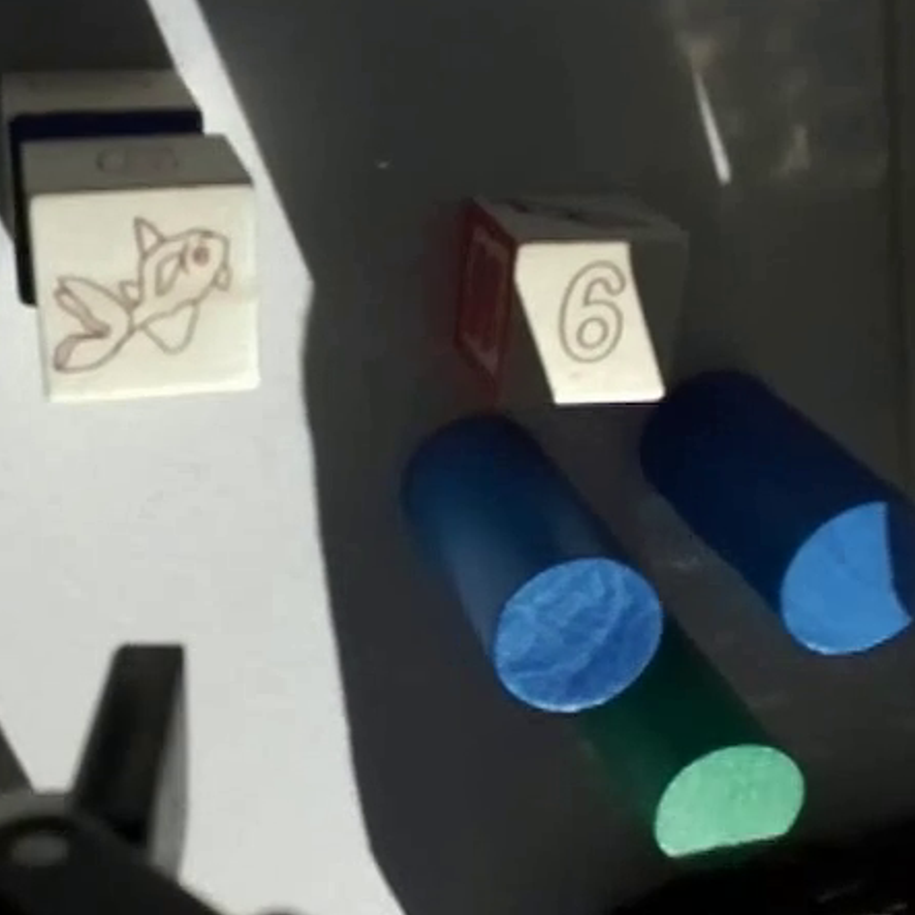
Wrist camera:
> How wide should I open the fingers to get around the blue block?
27 millimeters
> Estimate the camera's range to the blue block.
245 millimeters
